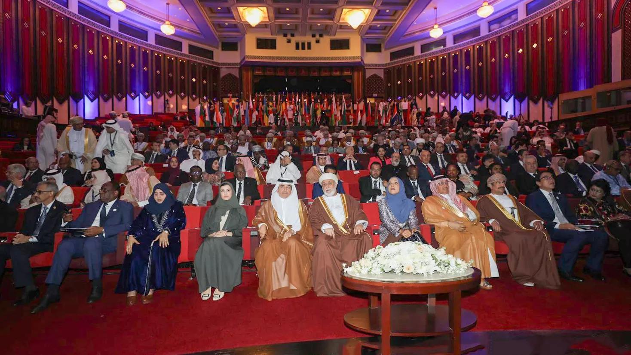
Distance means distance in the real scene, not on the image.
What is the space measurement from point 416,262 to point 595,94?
13.2 meters

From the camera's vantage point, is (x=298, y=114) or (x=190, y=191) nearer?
(x=190, y=191)

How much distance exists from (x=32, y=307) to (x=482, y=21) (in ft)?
66.0

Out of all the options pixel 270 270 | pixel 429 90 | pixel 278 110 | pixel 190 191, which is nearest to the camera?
pixel 270 270

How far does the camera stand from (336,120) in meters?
18.2

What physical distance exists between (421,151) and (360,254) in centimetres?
420

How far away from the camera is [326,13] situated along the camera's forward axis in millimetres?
19234

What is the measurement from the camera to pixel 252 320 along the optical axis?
385 cm

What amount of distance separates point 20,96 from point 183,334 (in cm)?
1293

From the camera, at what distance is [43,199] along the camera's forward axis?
4836mm

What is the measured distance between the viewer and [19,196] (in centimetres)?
601

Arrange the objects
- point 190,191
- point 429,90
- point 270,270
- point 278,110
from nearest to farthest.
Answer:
point 270,270, point 190,191, point 278,110, point 429,90

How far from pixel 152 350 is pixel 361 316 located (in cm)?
148

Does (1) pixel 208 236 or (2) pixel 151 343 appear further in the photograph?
(1) pixel 208 236

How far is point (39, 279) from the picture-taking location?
530 centimetres

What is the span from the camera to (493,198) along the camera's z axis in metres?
5.29

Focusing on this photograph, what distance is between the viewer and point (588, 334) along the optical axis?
3.39 meters

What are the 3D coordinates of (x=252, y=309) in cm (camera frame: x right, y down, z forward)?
(-57, 119, 415)

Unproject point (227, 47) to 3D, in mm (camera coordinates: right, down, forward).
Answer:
(-4664, -6888, 24359)

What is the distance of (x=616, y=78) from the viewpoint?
44.1 ft

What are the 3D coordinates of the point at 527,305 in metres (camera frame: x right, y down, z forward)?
(1.90, 1.15, 4.13)

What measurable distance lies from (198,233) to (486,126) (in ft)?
42.9

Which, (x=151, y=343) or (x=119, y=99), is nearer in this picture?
(x=151, y=343)
